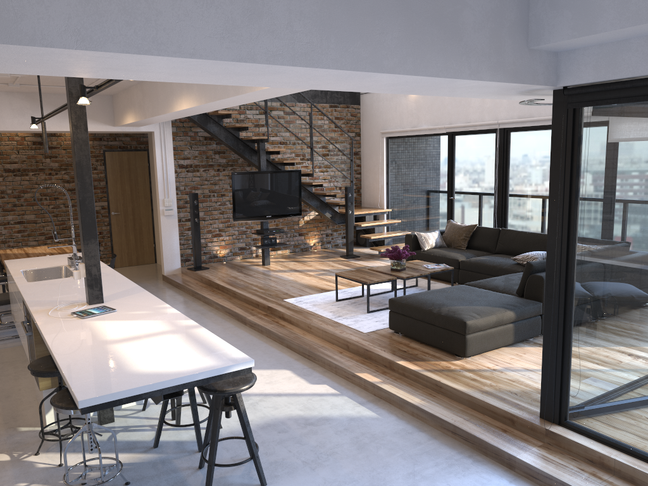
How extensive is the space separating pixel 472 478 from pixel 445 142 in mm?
6562

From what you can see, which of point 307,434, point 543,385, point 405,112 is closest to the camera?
point 543,385

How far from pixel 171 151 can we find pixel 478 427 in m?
6.70

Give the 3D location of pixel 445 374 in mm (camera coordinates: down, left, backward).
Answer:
(960, -949, -4370)

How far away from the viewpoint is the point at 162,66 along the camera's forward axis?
2.15 m

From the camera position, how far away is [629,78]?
113 inches

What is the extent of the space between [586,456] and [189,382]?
2.33 meters

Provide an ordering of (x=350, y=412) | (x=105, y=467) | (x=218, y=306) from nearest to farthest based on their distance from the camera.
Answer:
(x=105, y=467), (x=350, y=412), (x=218, y=306)

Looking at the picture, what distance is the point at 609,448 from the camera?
3225mm

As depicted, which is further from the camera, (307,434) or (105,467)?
(307,434)

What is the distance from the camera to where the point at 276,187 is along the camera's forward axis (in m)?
8.80

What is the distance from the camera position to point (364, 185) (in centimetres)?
1079

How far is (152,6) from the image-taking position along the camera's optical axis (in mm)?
1908

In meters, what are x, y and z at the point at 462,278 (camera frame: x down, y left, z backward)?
(0.35, -1.79, -7.25)

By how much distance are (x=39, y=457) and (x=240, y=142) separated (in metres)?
6.08

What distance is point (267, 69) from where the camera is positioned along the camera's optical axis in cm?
228

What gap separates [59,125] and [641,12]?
24.6 ft

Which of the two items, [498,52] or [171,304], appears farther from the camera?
[171,304]

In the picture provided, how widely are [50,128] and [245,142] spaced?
2.77 metres

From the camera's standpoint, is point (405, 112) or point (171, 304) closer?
point (171, 304)

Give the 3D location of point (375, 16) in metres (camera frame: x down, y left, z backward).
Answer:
(-1.01, -0.22, -2.41)

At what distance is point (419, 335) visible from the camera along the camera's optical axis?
16.6 ft

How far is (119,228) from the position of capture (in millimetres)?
10205
